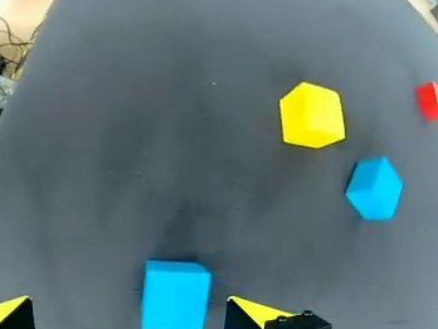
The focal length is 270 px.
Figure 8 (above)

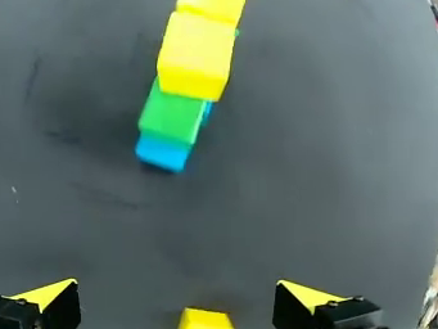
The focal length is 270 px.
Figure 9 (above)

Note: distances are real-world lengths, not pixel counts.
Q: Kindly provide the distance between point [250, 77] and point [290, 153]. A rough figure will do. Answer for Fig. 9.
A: Approximately 7 centimeters.
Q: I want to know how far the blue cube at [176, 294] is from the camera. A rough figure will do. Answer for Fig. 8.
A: Somewhere near 11 centimeters.
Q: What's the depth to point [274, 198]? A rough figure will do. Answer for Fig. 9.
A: It's roughly 20 centimeters from the lens.
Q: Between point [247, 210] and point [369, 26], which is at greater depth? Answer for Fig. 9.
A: Point [369, 26] is further.
